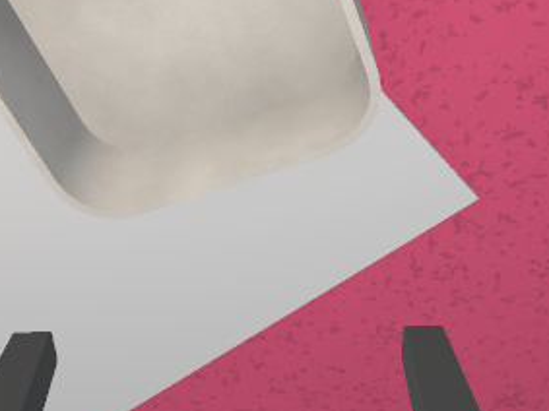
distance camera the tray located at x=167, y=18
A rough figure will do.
That's 25 cm.
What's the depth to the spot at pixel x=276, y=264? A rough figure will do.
32 cm from the camera.
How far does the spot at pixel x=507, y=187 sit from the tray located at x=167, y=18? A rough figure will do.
They're about 15 cm apart.
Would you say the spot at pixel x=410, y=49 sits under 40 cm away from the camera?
yep
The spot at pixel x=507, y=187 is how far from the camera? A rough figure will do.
It's roughly 30 cm from the lens.
